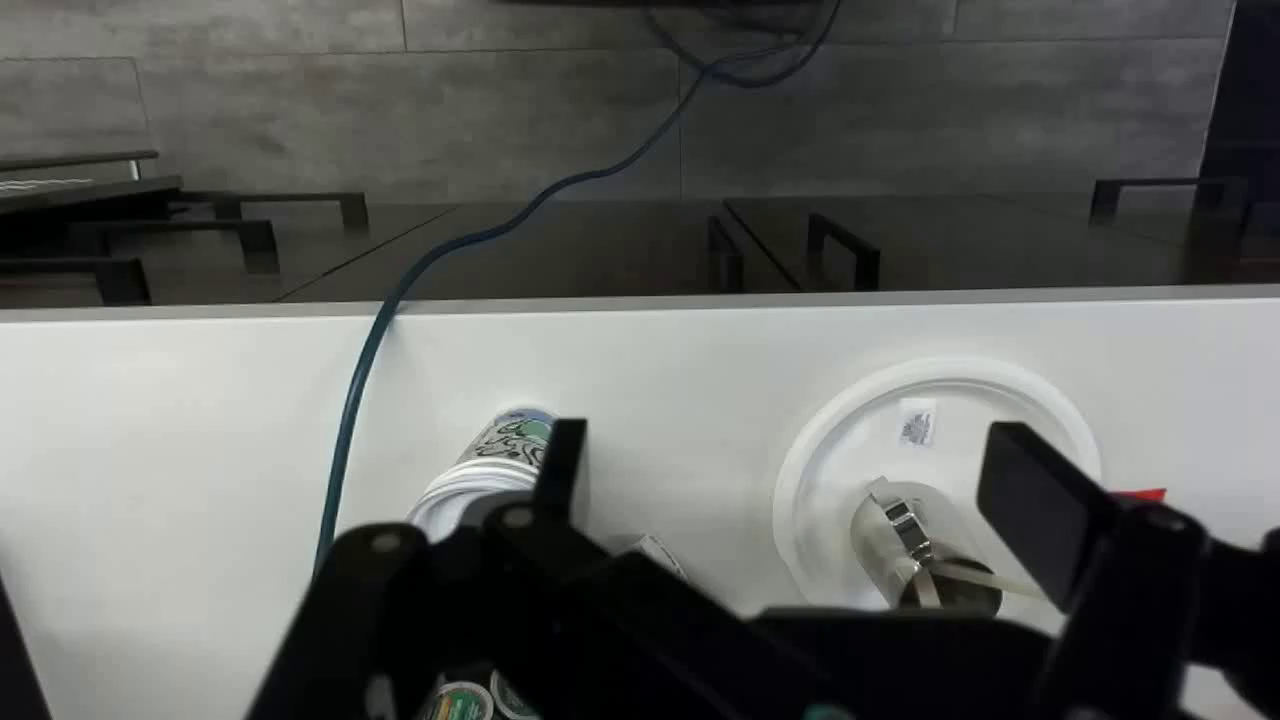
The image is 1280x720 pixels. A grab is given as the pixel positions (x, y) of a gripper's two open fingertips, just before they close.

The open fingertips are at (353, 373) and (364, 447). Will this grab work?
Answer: No

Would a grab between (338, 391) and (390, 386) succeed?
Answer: Yes

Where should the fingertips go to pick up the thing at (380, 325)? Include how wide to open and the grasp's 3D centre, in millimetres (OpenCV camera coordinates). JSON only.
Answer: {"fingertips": [[336, 406], [381, 416]], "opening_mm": 29, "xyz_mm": [-188, 32, 485]}

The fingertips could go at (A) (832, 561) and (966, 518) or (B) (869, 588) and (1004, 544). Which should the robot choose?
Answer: B

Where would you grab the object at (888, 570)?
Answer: [[871, 600], [972, 521]]

